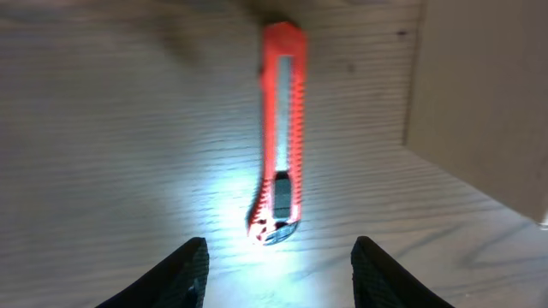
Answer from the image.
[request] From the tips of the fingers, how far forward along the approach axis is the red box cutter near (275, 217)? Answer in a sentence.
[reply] For the fingertips to be even with the red box cutter, the arm must advance 8.2 cm.
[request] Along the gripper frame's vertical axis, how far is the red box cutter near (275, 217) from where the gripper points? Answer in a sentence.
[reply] In the gripper's frame, the vertical correction needed to align with the red box cutter near (275, 217) is 5.1 cm down.
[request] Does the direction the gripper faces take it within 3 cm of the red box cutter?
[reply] nope
